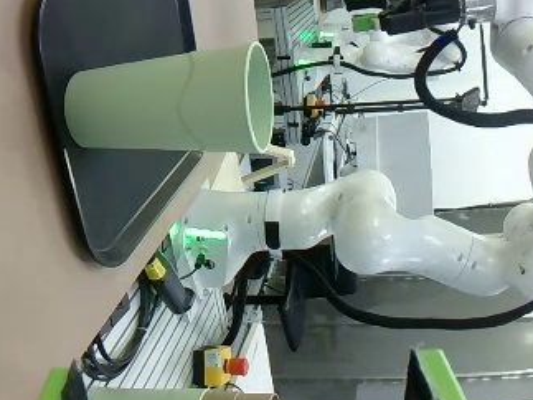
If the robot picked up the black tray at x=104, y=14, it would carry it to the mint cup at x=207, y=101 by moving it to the right in the frame.
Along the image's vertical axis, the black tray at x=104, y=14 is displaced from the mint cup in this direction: up.
